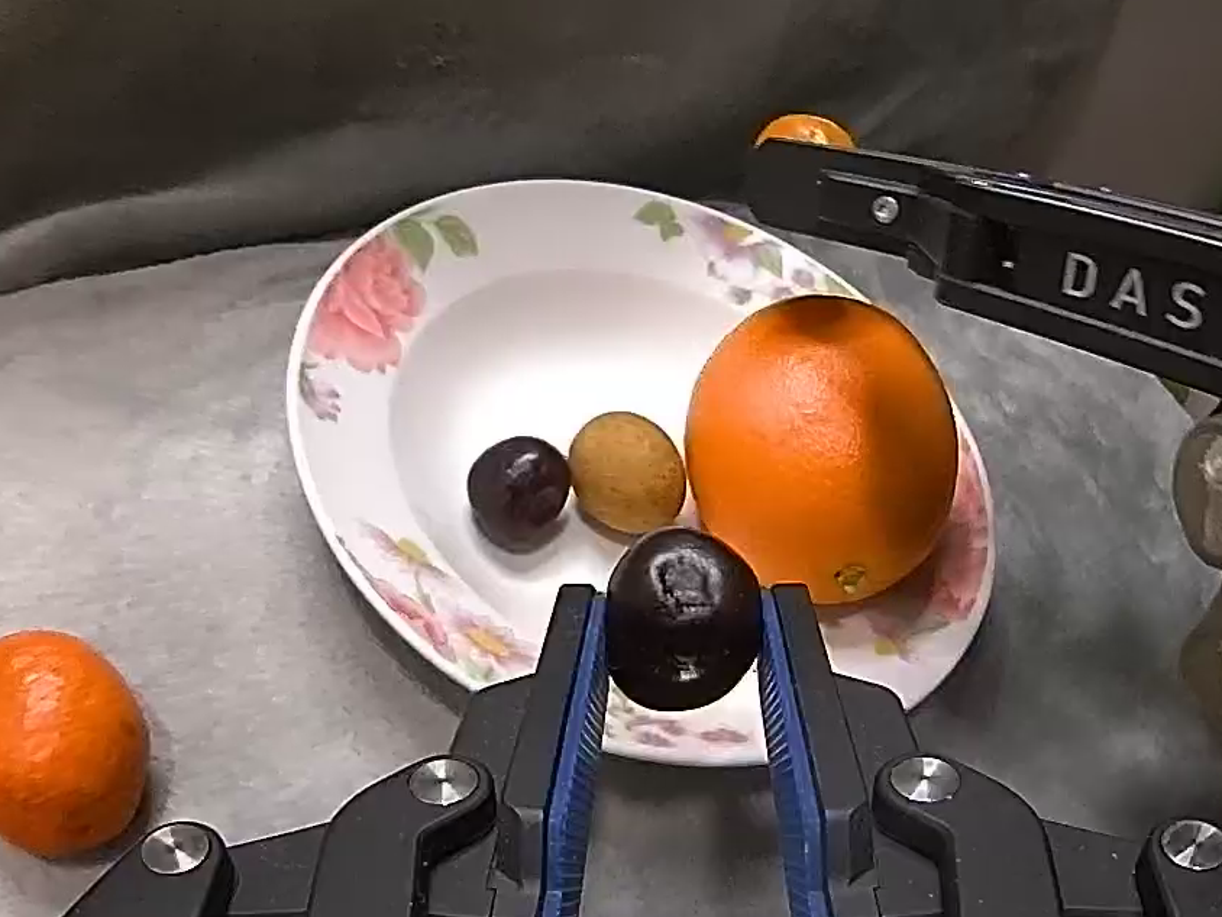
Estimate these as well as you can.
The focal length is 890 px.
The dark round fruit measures two centimetres across.
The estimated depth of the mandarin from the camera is eleven centimetres.
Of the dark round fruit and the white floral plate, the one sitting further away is the white floral plate.
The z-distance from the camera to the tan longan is twenty centimetres.
